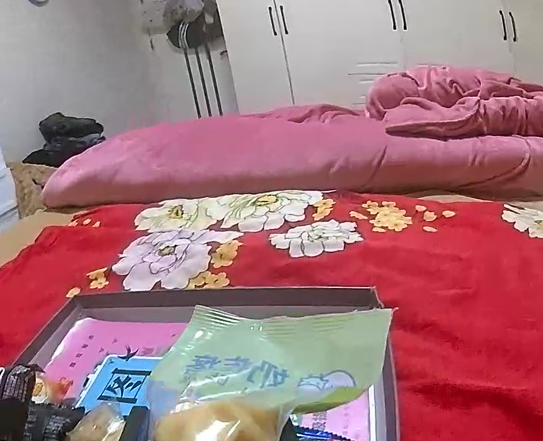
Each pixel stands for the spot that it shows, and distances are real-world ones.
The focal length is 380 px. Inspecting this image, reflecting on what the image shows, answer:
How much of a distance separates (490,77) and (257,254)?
781 mm

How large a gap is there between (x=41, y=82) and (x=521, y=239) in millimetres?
2634

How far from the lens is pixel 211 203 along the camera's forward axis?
0.61 metres

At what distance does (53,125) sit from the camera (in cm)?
206.2

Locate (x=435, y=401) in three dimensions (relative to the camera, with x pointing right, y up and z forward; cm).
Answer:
(11.6, -11.3, 21.9)

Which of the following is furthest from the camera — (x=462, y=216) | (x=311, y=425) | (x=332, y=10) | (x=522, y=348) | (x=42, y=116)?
(x=332, y=10)

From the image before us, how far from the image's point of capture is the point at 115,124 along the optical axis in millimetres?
2830

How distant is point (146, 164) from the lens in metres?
0.73

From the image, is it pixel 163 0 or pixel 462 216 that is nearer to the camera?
pixel 462 216

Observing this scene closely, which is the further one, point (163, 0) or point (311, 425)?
point (163, 0)

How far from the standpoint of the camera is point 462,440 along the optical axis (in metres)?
0.19

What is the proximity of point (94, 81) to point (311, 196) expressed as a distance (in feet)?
8.81

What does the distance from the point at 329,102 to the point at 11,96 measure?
203.5cm

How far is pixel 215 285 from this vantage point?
410mm

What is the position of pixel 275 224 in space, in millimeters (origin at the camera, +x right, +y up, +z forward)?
(6, -5, 515)

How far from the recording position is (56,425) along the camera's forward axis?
192mm

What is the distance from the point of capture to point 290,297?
32.5cm

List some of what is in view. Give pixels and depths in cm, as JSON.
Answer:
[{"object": "folded pink quilt", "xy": [277, 151], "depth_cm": 70.2}]
